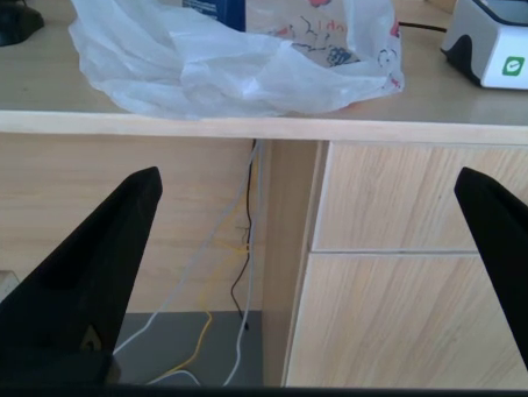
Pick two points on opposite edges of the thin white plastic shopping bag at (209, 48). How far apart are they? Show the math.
Actual span ≈ 28.7 cm
Endpoints: (76, 48), (401, 48)
Apparent span = 401 − 76 = 325 px
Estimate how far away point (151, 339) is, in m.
1.087
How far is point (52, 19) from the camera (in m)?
0.458
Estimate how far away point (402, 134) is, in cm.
29.2
